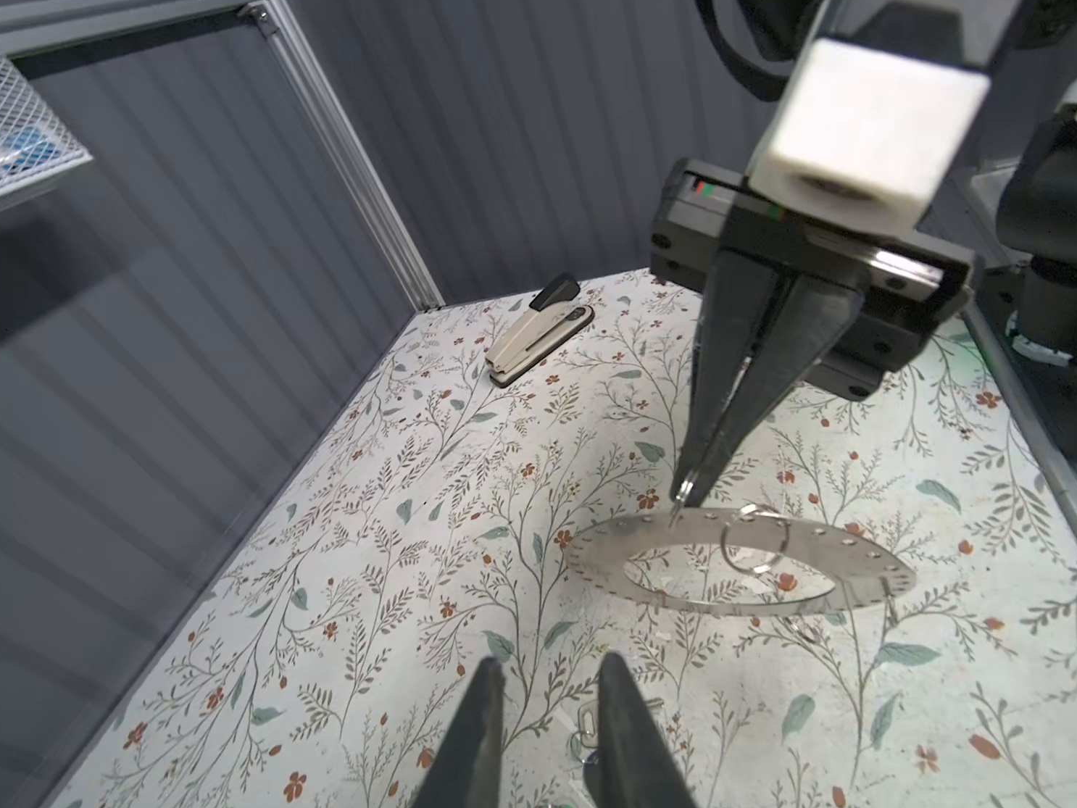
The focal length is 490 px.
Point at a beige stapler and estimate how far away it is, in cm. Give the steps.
Location: (554, 317)
Edge pixels: (488, 365), (573, 300)
Apparent span = √((573 - 488)² + (365 - 300)²) = 107 px
Physical span ≈ 13.0 cm
Distance = focal length × physical span / apparent span = 490 × 13.0 / 107 = 59.5 cm
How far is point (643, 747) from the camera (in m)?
0.07
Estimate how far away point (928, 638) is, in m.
0.27
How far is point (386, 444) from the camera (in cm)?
59.3
